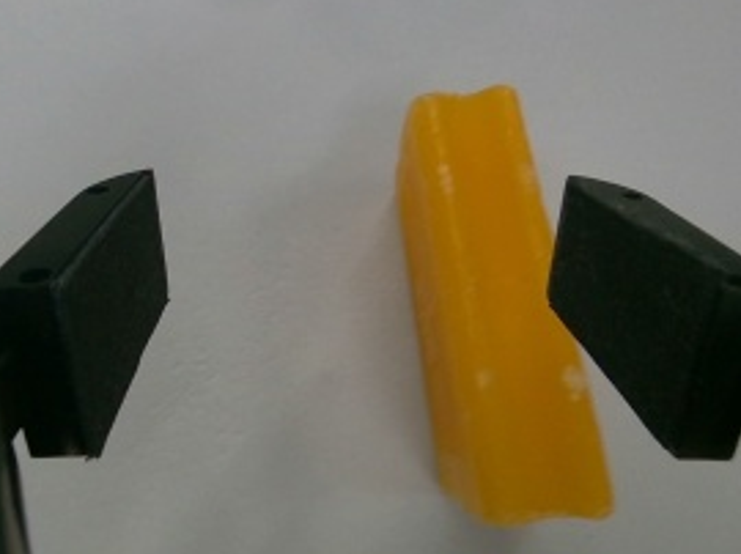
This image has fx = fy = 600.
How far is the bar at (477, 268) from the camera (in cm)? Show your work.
Actual span ≈ 10.6 cm
Edges: (439, 95), (533, 520)
Span in the image = √((533 − 439)² + (520 − 95)²) = 435 px
Depth = focal length × actual span / span in the image = 600 × 10.6 / 435 = 14.6 cm
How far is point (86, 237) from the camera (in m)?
0.082
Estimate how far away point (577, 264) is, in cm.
10.1
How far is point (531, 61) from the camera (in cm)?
24.1
